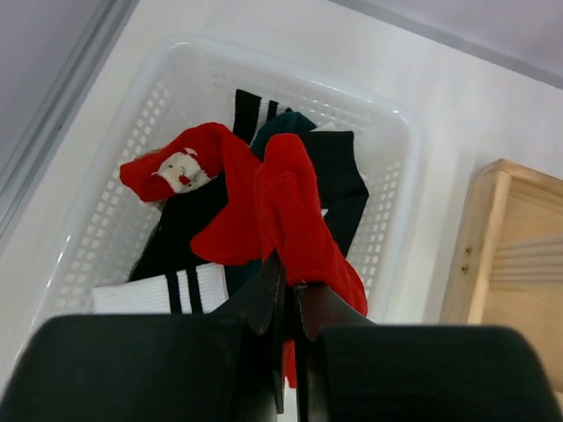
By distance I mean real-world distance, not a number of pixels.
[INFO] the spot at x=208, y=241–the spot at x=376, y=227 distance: 15 centimeters
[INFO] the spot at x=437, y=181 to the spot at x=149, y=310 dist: 35 centimeters
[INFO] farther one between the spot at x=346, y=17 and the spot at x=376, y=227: the spot at x=346, y=17
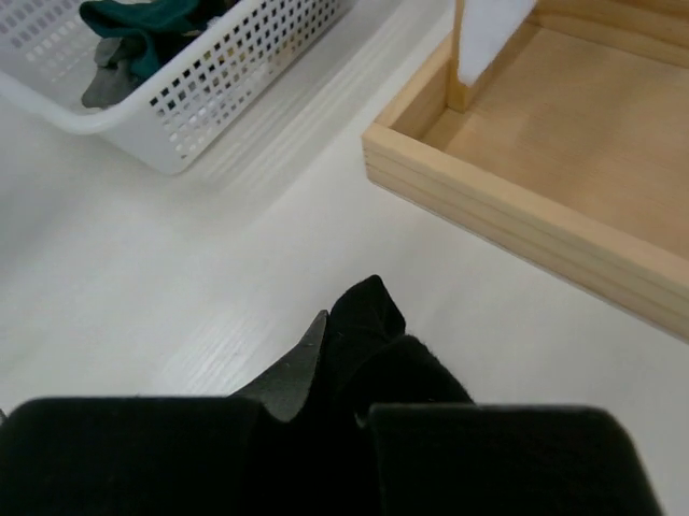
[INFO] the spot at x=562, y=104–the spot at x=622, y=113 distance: 4 centimeters
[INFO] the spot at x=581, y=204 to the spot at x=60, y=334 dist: 39 centimeters
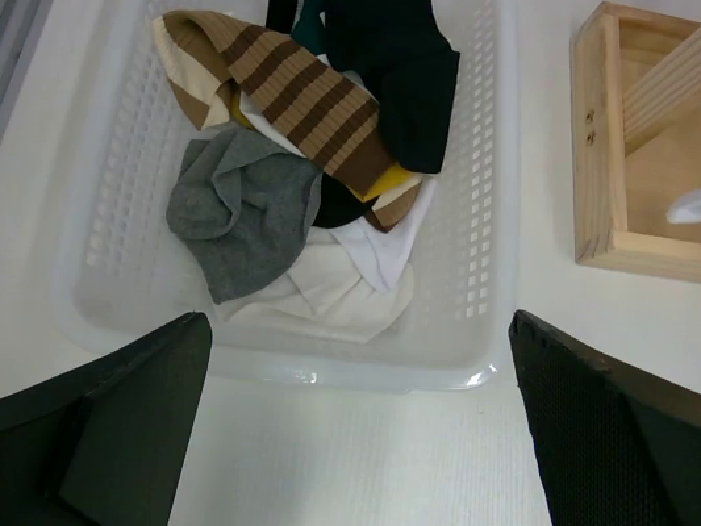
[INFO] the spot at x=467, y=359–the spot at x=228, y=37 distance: 27 centimeters
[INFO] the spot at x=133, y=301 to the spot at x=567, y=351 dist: 30 centimeters
